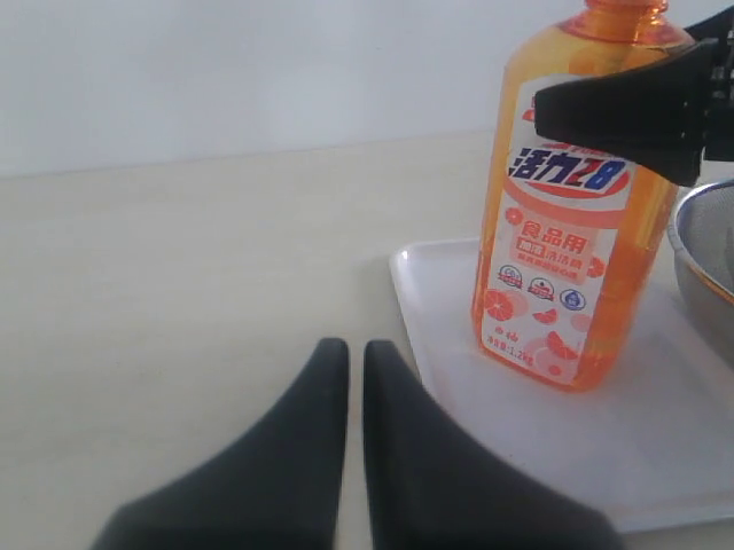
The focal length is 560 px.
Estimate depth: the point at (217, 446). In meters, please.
0.332 meters
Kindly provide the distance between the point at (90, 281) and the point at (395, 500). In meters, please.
0.478 meters
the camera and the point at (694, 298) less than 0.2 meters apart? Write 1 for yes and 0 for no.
0
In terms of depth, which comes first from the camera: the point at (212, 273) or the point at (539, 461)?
the point at (539, 461)
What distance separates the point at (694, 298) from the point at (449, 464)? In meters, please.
0.323 meters
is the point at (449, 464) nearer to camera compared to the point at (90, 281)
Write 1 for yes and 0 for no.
1
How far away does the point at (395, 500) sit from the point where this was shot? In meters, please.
0.060 meters
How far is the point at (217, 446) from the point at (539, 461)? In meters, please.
0.184 meters
